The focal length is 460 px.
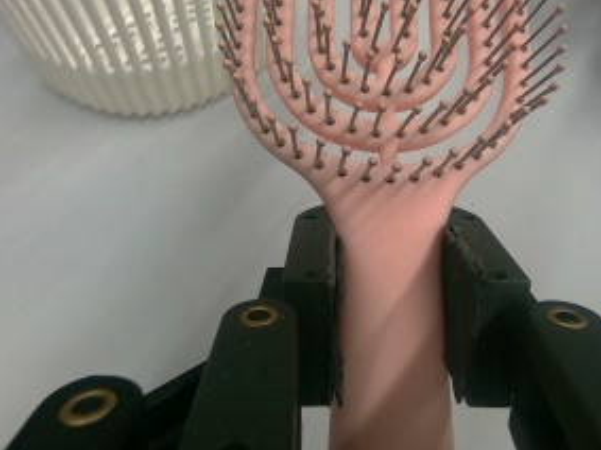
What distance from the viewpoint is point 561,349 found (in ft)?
0.199

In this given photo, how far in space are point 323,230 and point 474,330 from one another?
0.117ft

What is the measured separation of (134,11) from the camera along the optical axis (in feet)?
0.595

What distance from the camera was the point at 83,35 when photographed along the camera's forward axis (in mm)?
189

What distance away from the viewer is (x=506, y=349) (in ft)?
0.241

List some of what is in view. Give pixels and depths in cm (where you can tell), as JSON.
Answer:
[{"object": "pink vented hairbrush", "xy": [393, 77]}, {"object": "white slatted basket", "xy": [105, 41], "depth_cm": 19.1}]

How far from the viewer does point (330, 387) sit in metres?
0.081

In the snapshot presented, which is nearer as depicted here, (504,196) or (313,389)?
(313,389)

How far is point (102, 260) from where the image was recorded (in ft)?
0.644

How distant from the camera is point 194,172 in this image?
21.8cm

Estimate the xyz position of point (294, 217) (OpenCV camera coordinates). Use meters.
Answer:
(-0.002, -0.003, 0.205)

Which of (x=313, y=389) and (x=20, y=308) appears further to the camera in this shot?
(x=20, y=308)

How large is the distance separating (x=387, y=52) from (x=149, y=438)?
75 millimetres

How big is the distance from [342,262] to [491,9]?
0.058 metres

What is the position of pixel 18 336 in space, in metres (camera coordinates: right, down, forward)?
(-0.104, 0.041, 0.181)

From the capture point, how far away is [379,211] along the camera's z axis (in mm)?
87

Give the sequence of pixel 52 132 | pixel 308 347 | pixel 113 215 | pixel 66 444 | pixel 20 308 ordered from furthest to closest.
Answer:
pixel 52 132, pixel 113 215, pixel 20 308, pixel 308 347, pixel 66 444

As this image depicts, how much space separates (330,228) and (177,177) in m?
0.139
